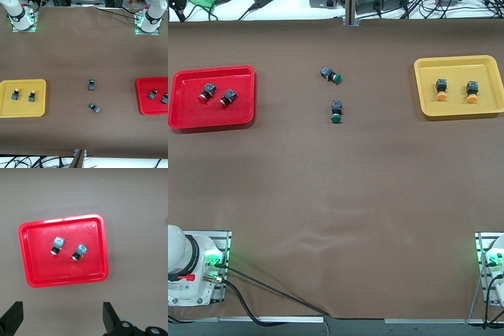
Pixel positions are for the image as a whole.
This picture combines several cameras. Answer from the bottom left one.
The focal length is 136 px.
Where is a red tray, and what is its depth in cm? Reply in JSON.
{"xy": [64, 274], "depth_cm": 56.6}
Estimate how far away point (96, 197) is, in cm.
52.0
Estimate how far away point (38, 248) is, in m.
0.554
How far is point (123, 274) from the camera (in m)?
0.560
